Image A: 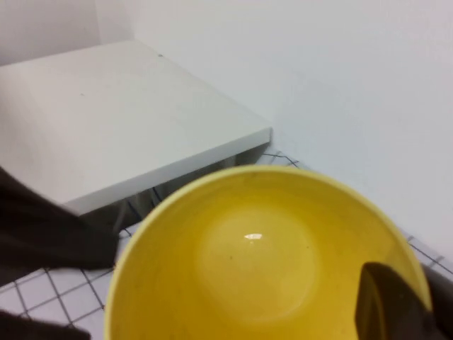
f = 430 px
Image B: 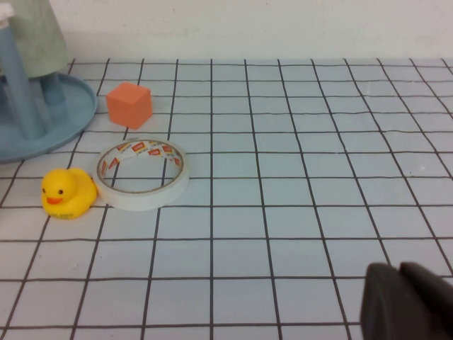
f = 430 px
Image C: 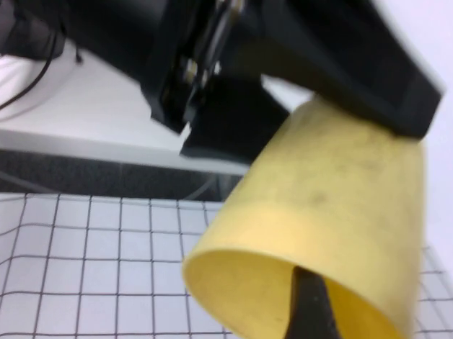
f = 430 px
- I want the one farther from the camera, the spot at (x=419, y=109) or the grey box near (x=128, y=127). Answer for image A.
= grey box near (x=128, y=127)
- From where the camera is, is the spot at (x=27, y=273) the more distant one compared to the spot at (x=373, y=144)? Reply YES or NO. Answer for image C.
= YES.
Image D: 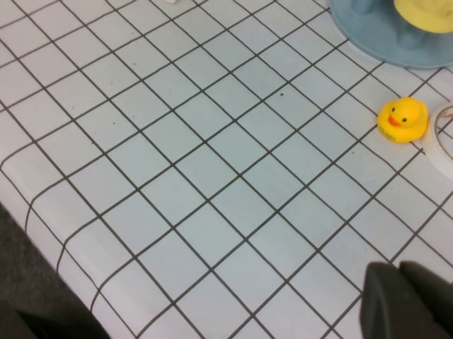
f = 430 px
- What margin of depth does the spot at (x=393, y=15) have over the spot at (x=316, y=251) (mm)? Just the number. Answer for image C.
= 561
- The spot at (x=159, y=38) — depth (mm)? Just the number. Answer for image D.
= 478
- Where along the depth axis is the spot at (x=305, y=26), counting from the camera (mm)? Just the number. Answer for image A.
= 536
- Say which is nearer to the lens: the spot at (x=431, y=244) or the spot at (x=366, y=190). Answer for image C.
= spot at (x=366, y=190)
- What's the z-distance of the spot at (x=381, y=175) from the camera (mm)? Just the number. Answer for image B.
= 460
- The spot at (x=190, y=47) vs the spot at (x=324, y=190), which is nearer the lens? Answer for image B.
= spot at (x=324, y=190)
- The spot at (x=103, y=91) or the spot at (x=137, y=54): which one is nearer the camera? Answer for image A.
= spot at (x=103, y=91)
